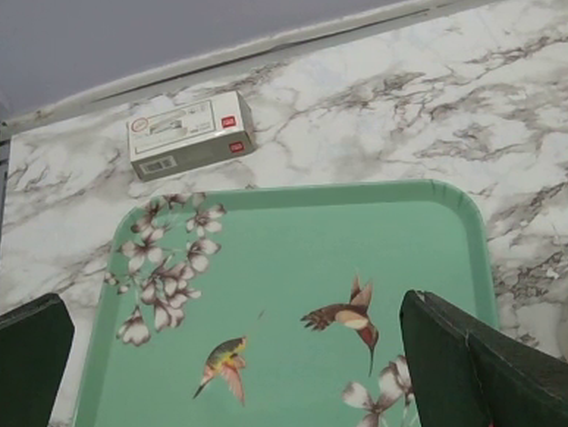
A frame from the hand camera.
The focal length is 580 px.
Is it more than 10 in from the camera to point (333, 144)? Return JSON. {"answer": true}
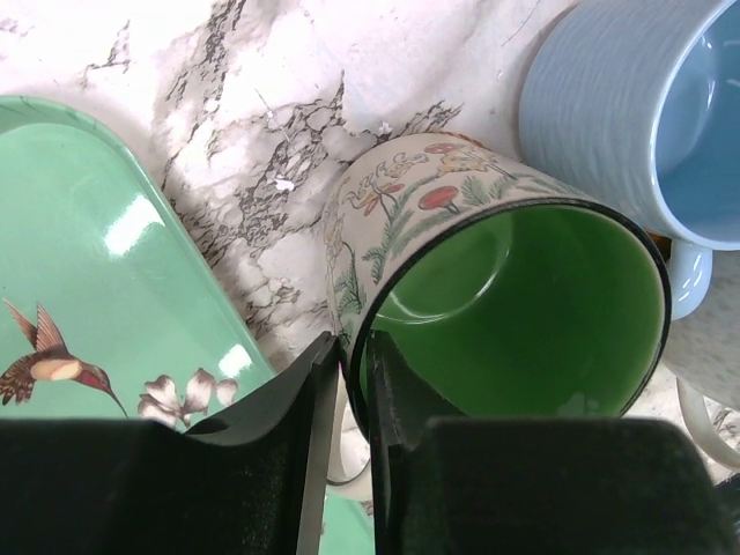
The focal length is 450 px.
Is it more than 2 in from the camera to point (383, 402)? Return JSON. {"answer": true}
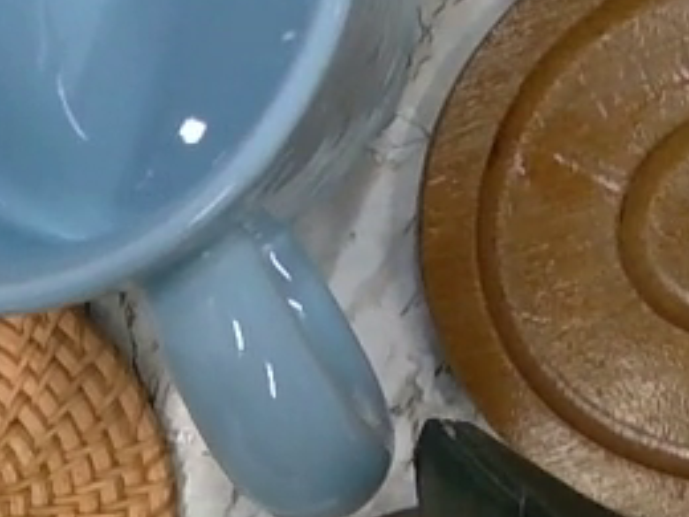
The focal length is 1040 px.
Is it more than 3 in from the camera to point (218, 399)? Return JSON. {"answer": true}
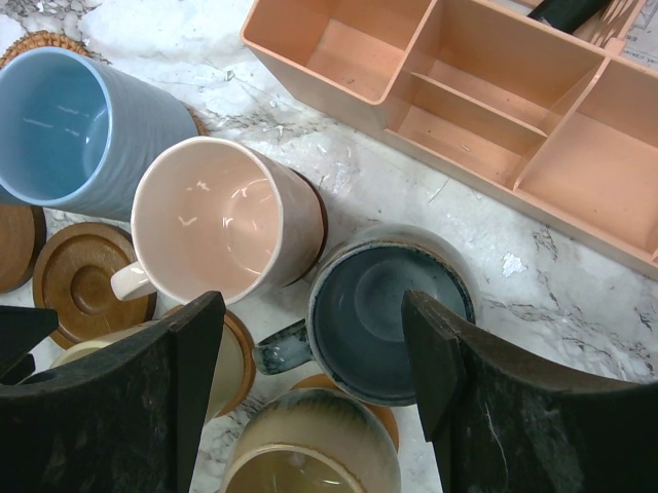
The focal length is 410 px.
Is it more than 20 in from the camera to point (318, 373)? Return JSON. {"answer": false}
